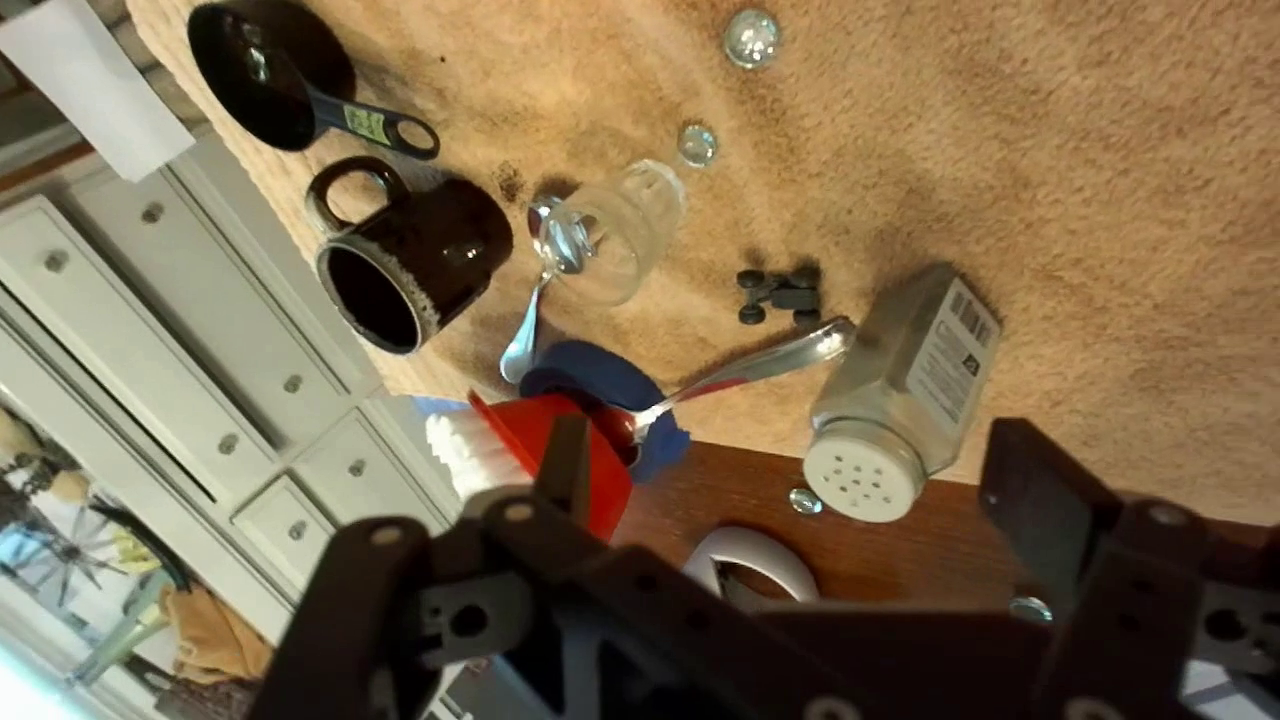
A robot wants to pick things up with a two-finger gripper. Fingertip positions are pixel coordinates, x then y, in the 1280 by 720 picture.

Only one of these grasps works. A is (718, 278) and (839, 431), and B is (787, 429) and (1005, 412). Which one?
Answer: B

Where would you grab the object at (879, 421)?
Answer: [[819, 334], [942, 501]]

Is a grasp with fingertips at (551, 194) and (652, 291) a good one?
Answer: Yes

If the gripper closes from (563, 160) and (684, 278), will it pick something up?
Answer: Yes

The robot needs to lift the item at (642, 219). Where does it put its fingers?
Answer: [[558, 177], [668, 285]]

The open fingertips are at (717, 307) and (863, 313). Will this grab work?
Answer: No

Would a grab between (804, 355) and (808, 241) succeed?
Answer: No

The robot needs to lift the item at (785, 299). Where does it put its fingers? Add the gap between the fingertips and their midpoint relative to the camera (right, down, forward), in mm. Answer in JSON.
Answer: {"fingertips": [[750, 337], [759, 228]], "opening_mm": 68, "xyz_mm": [53, -37, 357]}

